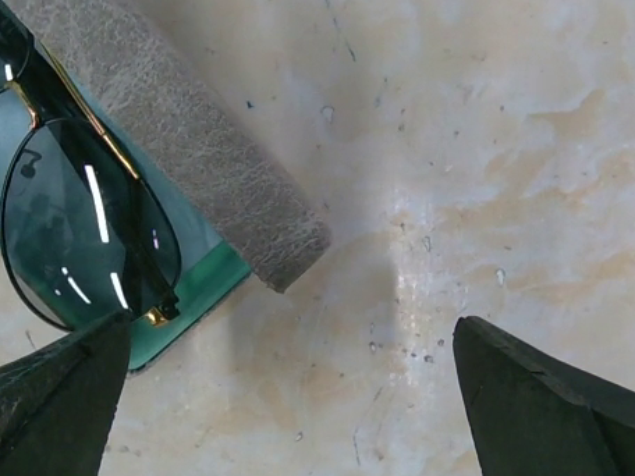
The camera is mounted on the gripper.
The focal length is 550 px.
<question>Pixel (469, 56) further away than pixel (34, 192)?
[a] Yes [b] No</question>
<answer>a</answer>
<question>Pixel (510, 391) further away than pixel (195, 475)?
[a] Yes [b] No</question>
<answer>b</answer>
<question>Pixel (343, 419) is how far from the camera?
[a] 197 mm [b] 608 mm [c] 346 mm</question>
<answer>a</answer>
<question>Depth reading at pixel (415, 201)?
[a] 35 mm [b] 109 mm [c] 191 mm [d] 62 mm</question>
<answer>c</answer>
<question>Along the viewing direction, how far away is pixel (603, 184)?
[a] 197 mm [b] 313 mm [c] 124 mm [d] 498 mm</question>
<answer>a</answer>
